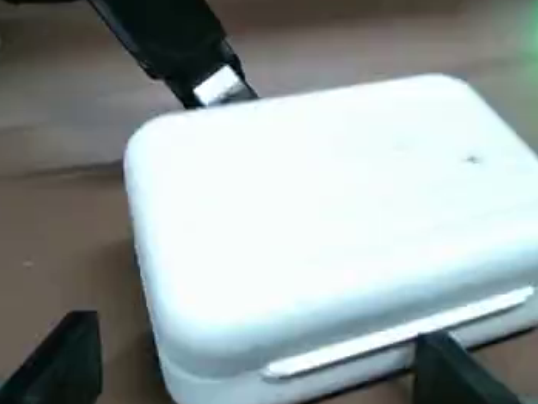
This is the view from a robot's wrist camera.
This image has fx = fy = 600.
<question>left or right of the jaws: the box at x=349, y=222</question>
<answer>Right.</answer>
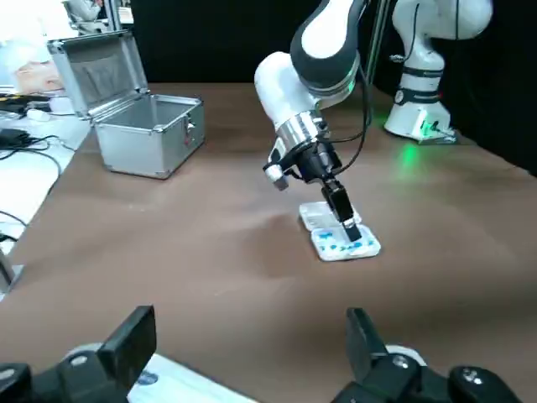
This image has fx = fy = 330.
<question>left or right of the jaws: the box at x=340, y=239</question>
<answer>Right.</answer>
